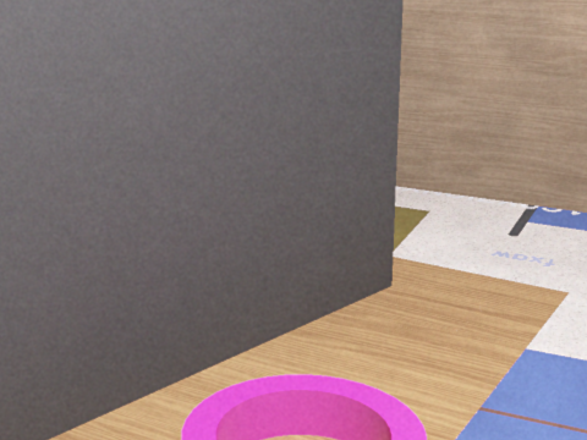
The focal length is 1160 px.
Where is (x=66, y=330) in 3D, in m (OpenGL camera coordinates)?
(-0.104, -0.051, -0.530)

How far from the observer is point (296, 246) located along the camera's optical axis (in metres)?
0.632

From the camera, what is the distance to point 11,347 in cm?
51.0

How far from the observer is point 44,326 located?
0.520 metres

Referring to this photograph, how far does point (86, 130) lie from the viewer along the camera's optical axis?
0.509 m

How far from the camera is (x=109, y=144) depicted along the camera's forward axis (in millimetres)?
520

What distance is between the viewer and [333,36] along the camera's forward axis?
61.0cm

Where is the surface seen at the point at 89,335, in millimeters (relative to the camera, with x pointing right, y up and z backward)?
(-96, -54, -541)

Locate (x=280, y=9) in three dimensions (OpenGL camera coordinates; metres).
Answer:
(-0.006, 0.105, -0.577)

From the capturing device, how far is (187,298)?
0.582 meters

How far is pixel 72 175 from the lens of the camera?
510 millimetres

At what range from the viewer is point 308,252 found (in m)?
0.641
